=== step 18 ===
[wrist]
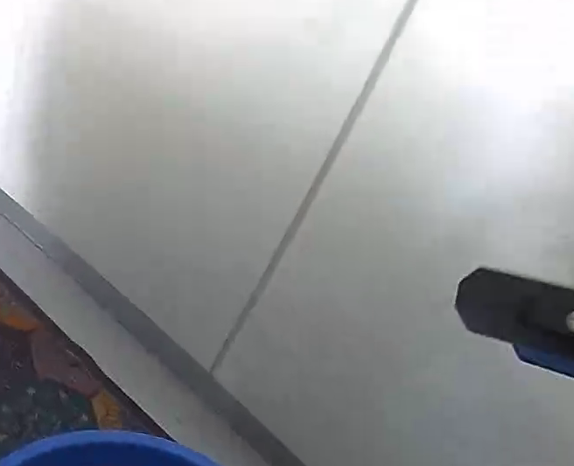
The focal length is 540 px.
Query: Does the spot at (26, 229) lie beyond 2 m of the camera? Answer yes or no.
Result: No
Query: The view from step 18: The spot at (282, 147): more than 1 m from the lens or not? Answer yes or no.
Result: No
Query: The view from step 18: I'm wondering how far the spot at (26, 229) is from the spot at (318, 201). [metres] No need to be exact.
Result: Approx. 0.50 m
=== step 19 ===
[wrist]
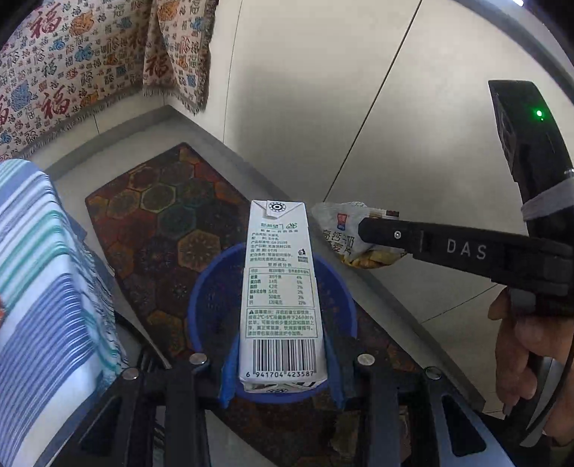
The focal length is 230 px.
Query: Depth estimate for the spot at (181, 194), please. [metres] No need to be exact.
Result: Approx. 0.69 m
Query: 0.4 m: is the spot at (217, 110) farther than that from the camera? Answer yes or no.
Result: Yes
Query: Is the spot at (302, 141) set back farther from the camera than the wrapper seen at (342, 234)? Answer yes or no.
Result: Yes
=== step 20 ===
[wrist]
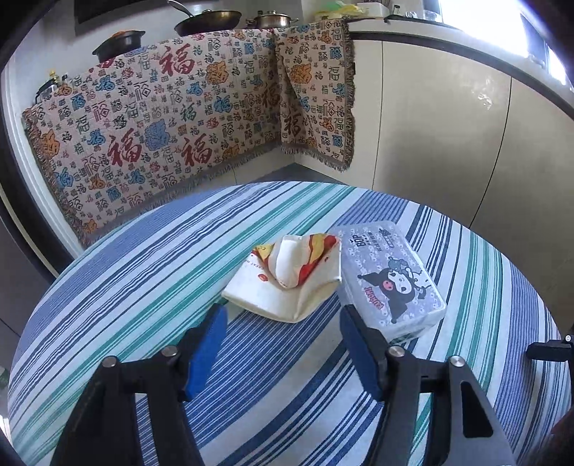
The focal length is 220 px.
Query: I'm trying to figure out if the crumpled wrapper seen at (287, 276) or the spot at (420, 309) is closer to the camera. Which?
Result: The spot at (420, 309)
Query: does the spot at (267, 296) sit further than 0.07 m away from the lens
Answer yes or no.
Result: Yes
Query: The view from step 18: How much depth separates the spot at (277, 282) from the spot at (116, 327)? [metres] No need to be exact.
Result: Approx. 0.21 m
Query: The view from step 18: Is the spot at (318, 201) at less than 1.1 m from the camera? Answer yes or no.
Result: Yes
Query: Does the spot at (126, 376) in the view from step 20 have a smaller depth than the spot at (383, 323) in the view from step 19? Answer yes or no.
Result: Yes
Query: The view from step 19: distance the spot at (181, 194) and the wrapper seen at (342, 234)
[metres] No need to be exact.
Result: Approx. 0.65 m
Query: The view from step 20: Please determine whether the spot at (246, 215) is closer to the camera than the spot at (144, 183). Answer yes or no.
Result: Yes
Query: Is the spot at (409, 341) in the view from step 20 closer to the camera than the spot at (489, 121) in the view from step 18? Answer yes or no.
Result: Yes
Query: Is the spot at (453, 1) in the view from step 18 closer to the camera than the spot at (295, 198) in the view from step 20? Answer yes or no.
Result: No
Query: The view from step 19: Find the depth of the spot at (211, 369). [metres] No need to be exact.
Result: Approx. 0.07 m
